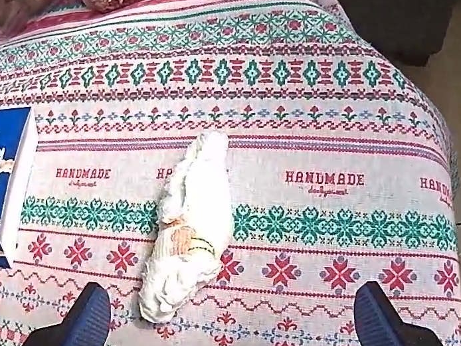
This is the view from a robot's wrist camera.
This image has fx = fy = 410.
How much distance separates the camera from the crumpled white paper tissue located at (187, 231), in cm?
18.2cm
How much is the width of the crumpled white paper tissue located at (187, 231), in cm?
3.6cm
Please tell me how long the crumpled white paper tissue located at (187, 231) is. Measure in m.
0.088m
